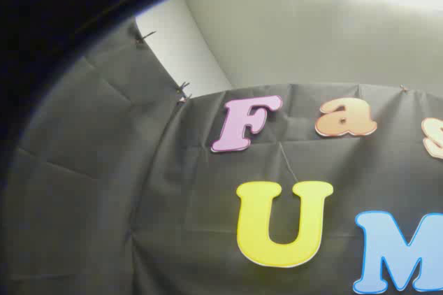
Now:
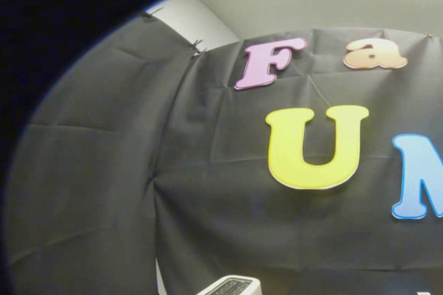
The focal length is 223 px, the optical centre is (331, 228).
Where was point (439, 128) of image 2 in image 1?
[404, 201]
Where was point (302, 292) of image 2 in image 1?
out of view
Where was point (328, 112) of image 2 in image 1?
[294, 188]
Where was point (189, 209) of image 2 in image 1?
[165, 269]
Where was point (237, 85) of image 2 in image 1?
[213, 147]
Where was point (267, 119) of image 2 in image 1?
[238, 191]
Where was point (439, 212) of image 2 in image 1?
[400, 286]
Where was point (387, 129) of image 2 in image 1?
[351, 206]
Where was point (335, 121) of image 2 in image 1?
[301, 198]
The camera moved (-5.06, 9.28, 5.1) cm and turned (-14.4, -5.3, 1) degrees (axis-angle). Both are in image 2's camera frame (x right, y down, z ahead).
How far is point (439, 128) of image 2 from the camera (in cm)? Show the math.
Match in image 1: (404, 201)
Lens distortion: too large to triangulate
Estimated depth: about 63.1 cm
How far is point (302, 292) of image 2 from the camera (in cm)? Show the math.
Match in image 1: out of view, so can't triangulate
Estimated depth: about 48.0 cm
